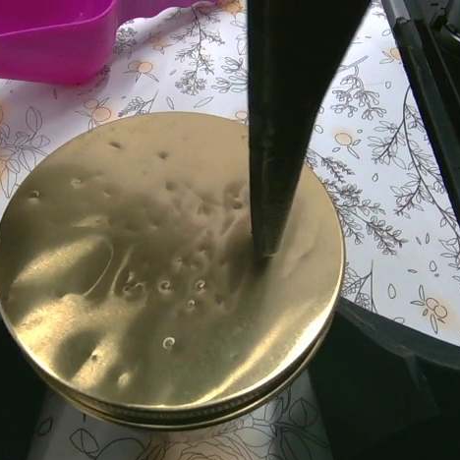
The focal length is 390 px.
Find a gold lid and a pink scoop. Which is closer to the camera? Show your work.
Gold lid: at (135, 295), depth ≈ 8.1 cm
Pink scoop: at (49, 41), depth ≈ 17.7 cm
Depths: 8.1 < 17.7
Closer: gold lid
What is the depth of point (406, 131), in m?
0.204
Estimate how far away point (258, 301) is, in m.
0.080
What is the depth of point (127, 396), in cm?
7.1
